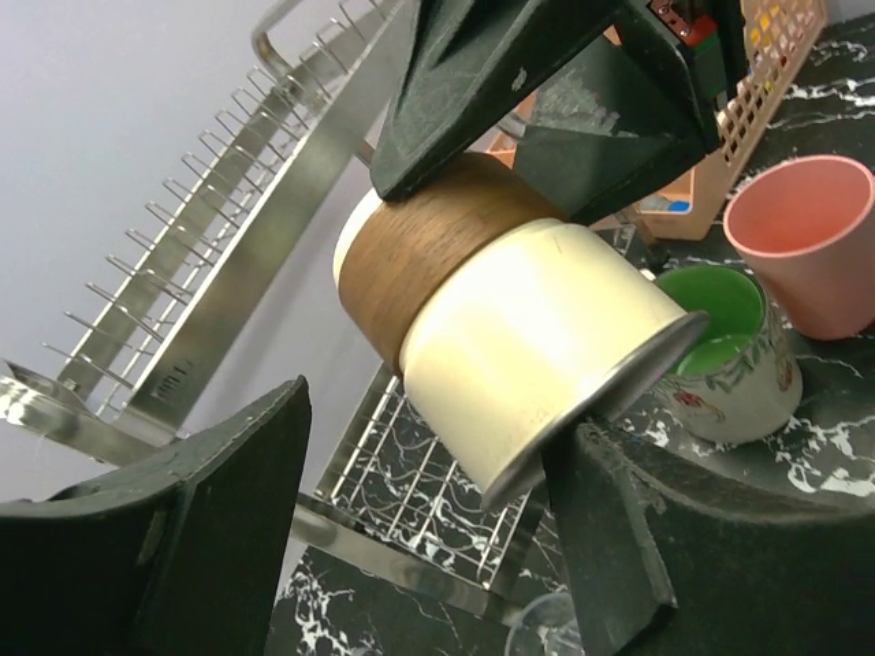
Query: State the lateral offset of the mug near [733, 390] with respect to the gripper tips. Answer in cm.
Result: 21.2 cm to the right
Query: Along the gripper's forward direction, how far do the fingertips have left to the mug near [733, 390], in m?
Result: 0.126 m
